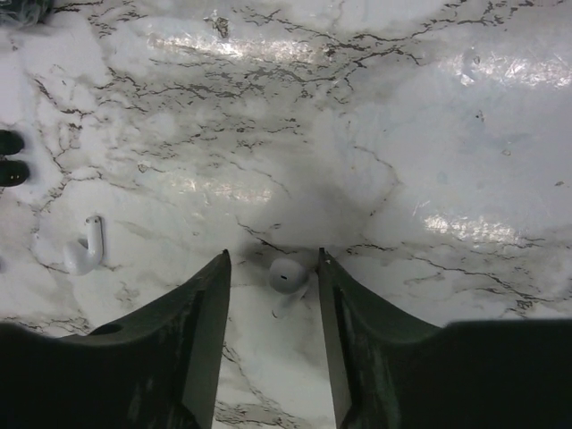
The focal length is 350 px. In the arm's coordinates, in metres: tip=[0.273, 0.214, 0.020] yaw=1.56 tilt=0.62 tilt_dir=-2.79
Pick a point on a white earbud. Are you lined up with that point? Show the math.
White earbud: pixel (288, 276)
Spot straight below the gripper: (278, 255)
Gap right in the image ≈ 0.005 m
Gap up in the image ≈ -0.007 m
Image right, in the arm's axes = (cos(yaw), sin(yaw)) = (cos(1.56), sin(1.56)) = (0.011, 1.000)
Image up, in the arm's axes = (-sin(yaw), cos(yaw)) = (-1.000, 0.011)
Move = gap right * image right + gap up * image up = 0.005 * (0.011, 1.000) + (-0.007) * (-1.000, 0.011) = (0.007, 0.005) m
Goal = tip + move = (0.273, 0.214) + (0.007, 0.005) = (0.280, 0.219) m
Distance to move = sqrt(0.007^2 + 0.005^2) = 0.009 m
Lined up (within 0.02 m)? 0.009 < 0.02, so yes
